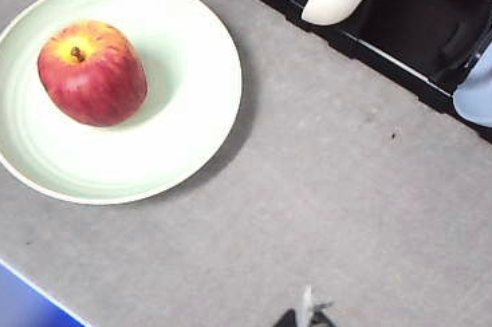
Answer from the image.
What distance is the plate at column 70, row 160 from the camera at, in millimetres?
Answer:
466 mm.
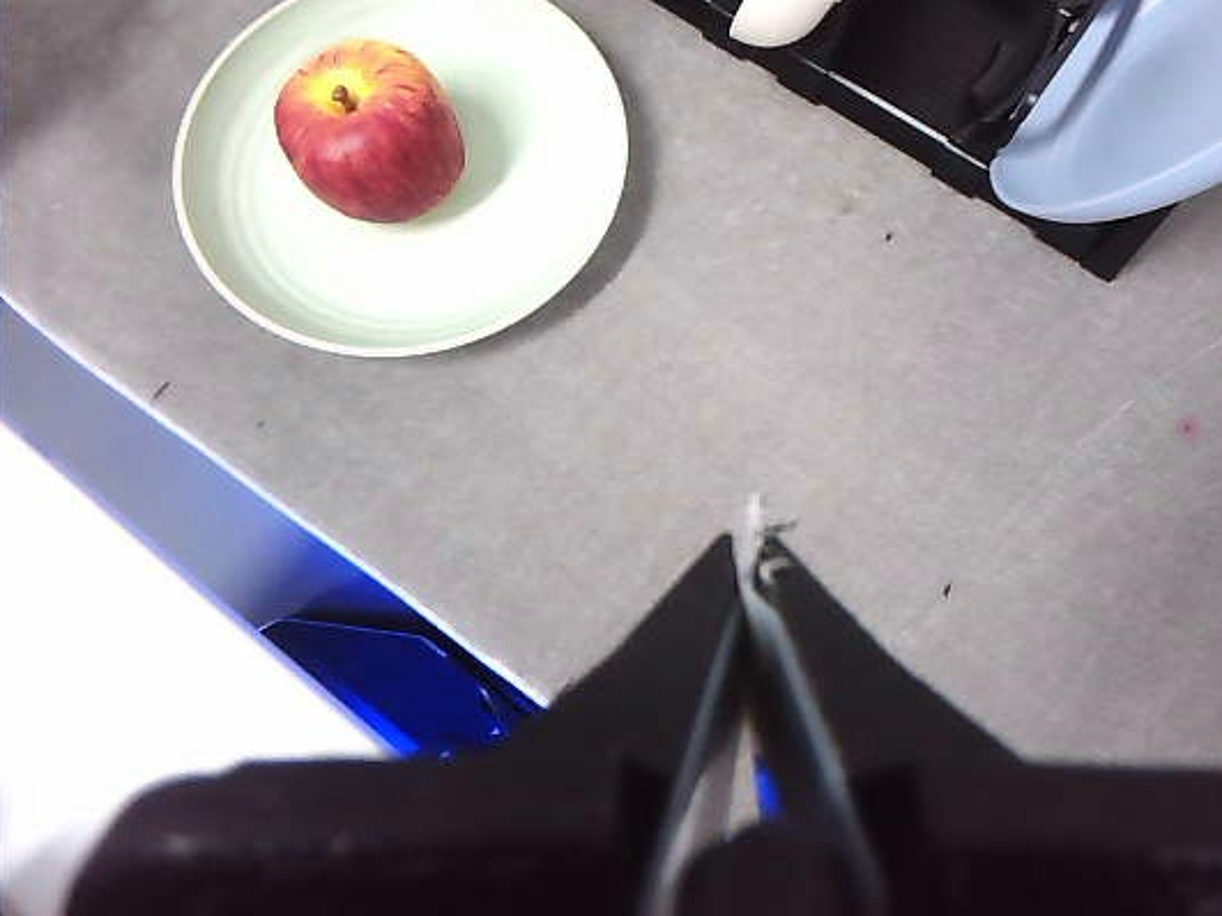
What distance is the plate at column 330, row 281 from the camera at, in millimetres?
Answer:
464 mm.
